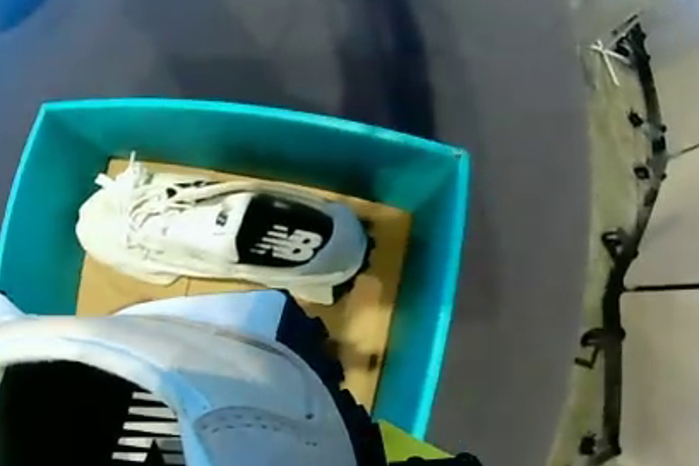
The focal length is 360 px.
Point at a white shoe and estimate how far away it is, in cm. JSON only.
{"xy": [221, 233], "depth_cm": 24.4}
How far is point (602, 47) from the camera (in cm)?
126.0
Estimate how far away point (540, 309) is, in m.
0.377
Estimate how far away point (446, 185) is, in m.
0.254
